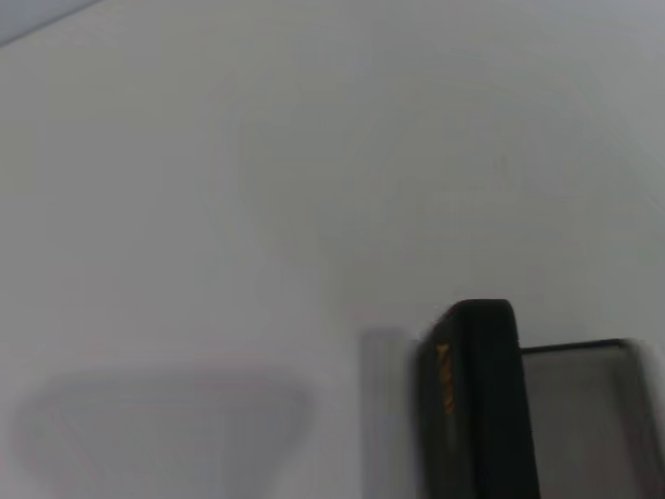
### In terms of distance to the camera, which is greater: the spot at (x=83, y=246) or the spot at (x=120, y=2)?
the spot at (x=120, y=2)

### I want to know how far the spot at (x=155, y=241) is from the camera. (in centimetres)
32.6 cm

### What's the depth to the spot at (x=321, y=407), in centimetres?
29.3 cm

### Give the 3D distance separating the spot at (x=321, y=407) and the spot at (x=155, y=241). (in centimetres)
10.9 cm

